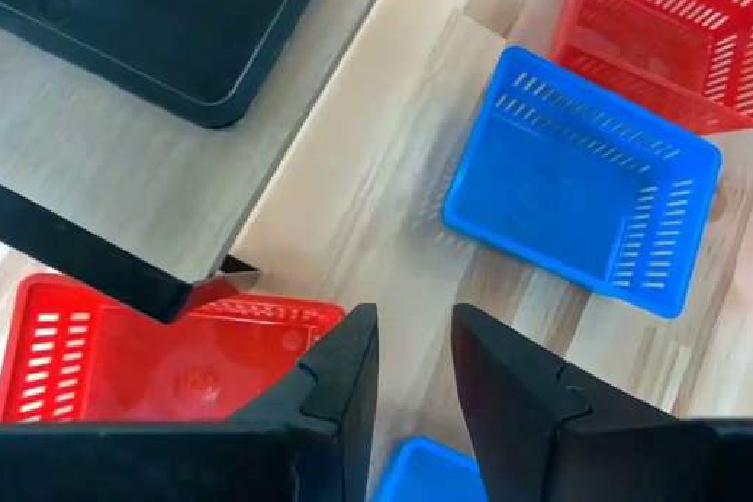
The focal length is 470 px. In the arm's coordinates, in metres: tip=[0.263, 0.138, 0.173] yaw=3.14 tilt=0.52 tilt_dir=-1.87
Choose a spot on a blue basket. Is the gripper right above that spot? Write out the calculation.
Blue basket: at (586, 177)
Spot straight below the gripper: (347, 321)
Error right in the picture ≈ 0.173 m
Error up in the picture ≈ 0.100 m
Picture right, in the arm's axes = (cos(yaw), sin(yaw)) = (cos(3.14), sin(3.14)) = (-1.000, 0.002)
Picture up, in the arm's axes = (-sin(yaw), cos(yaw)) = (-0.002, -1.000)
Move = error right × picture right + error up × picture up = 0.173 × (-1.000, 0.002) + 0.100 × (-0.002, -1.000) = (-0.173, -0.100) m
Goal = tip + move = (0.263, 0.138) + (-0.173, -0.100) = (0.090, 0.038) m
Distance to move = √((-0.173)² + (-0.100)²) = 0.200 m
Lined up (within 0.02 m)? 0.200 ≥ 0.02, so no
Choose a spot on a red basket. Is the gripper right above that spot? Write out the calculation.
Red basket: at (681, 42)
Spot straight below the gripper: (347, 321)
Error right in the picture ≈ 0.262 m
Error up in the picture ≈ 0.212 m
Picture right, in the arm's axes = (cos(yaw), sin(yaw)) = (cos(3.14), sin(3.14)) = (-1.000, 0.002)
Picture up, in the arm's axes = (-sin(yaw), cos(yaw)) = (-0.002, -1.000)
Move = error right × picture right + error up × picture up = 0.262 × (-1.000, 0.002) + 0.212 × (-0.002, -1.000) = (-0.262, -0.211) m
Goal = tip + move = (0.263, 0.138) + (-0.262, -0.211) = (0.001, -0.073) m
Distance to move = √((-0.262)² + (-0.211)²) = 0.336 m
Lined up (within 0.02 m)? 0.336 ≥ 0.02, so no
